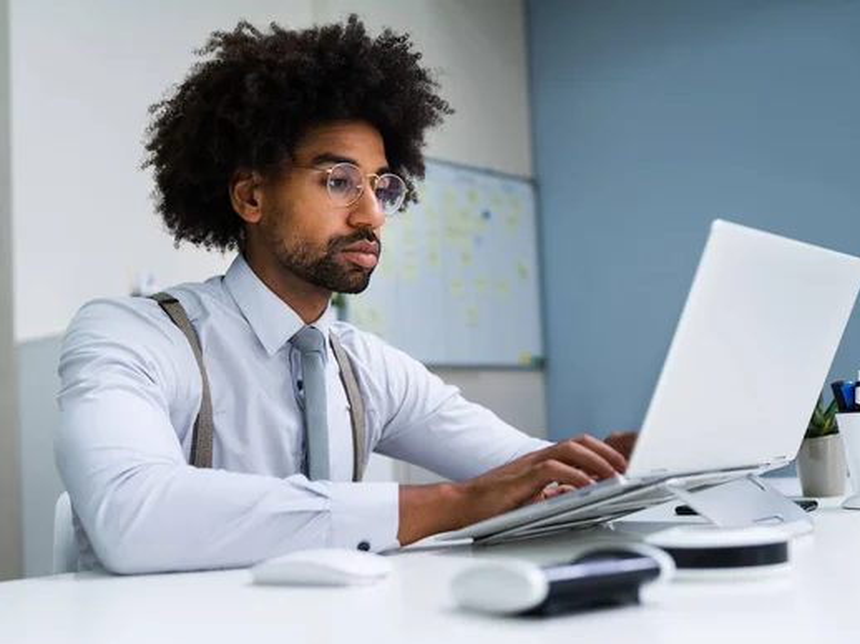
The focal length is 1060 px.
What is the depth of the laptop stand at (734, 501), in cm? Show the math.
Edges: (675, 497), (801, 507)
Actual size across the view ≈ 13.4 cm
Size in pixels = √((801 − 675)² + (507 − 497)²) = 126 px
Depth = focal length × actual size ÷ size in pixels = 1060 × 13.4 ÷ 126 = 112.7 cm
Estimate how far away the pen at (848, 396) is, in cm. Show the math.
Edges: (848, 381), (848, 410)
Actual size across the view ≈ 3.9 cm
Size in pixels = 410 − 381 = 29 px
Depth = focal length × actual size ÷ size in pixels = 1060 × 3.9 ÷ 29 = 142.6 cm
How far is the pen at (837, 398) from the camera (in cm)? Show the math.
Edges: (836, 381), (841, 412)
Actual size across the view ≈ 4.2 cm
Size in pixels = √((841 − 836)² + (412 − 381)²) = 31 px
Depth = focal length × actual size ÷ size in pixels = 1060 × 4.2 ÷ 31 = 143.6 cm
